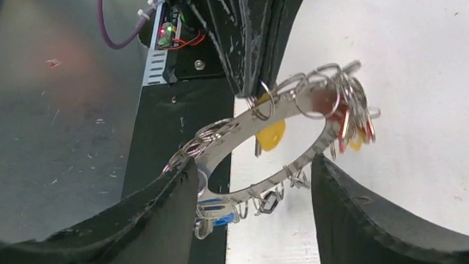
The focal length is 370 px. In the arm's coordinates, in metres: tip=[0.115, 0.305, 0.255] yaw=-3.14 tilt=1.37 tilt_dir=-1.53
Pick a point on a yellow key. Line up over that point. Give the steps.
Yellow key: at (271, 135)
Going straight down, the gripper lands at: (303, 251)
Error right in the picture: about 0.003 m
Error up in the picture: about 0.023 m
Picture right, in the arm's axes = (cos(yaw), sin(yaw)) = (cos(-3.14), sin(-3.14)) = (-1.000, -0.002)
Picture up, in the arm's axes = (-sin(yaw), cos(yaw)) = (0.002, -1.000)
Move = error right * picture right + error up * picture up = 0.003 * (-1.000, -0.002) + 0.023 * (0.002, -1.000) = (-0.003, -0.023) m
New position = tip + move = (0.115, 0.305) + (-0.003, -0.023) = (0.112, 0.282) m
Length of the move = sqrt((-0.003)^2 + (-0.023)^2) = 0.023 m
Lined up already (within 0.02 m)? 0.023 >= 0.02, so no
